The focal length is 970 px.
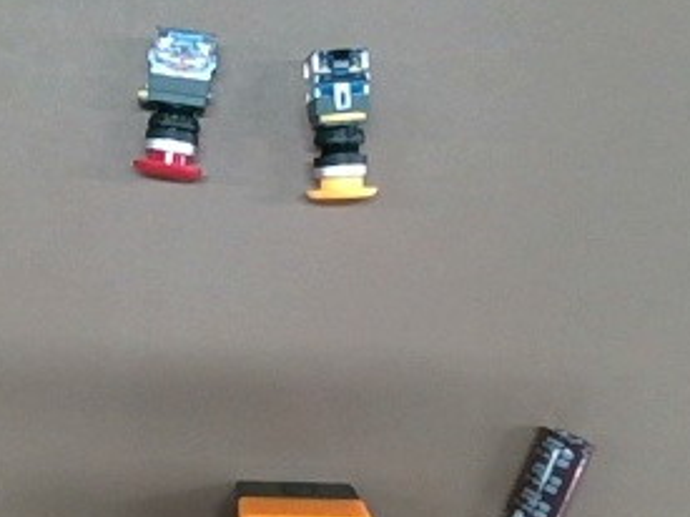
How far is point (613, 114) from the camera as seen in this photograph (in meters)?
0.589

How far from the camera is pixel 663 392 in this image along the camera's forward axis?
1.996 feet

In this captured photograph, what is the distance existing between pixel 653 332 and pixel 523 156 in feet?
0.430

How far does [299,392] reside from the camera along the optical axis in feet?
1.883

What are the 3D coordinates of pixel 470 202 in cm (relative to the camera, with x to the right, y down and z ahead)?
(7.0, -3.2, 58.1)

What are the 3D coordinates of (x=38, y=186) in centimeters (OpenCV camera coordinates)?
(-17.5, -4.1, 54.0)

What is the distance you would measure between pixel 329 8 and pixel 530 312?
0.210 m

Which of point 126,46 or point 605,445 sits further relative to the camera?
point 605,445

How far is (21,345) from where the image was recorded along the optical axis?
1.791ft

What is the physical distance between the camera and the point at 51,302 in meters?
0.547

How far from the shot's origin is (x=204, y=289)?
0.560 meters

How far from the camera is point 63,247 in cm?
54.5

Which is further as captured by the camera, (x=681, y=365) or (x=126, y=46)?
(x=681, y=365)

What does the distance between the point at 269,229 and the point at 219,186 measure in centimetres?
3.8

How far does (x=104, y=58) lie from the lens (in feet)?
1.774

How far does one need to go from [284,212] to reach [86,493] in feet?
0.670

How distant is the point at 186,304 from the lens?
1.835 feet

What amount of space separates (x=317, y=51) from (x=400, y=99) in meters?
0.061

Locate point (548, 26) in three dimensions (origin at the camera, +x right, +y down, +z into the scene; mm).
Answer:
(112, -130, 579)

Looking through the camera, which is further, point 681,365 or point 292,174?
point 681,365

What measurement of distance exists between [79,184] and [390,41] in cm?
19.4
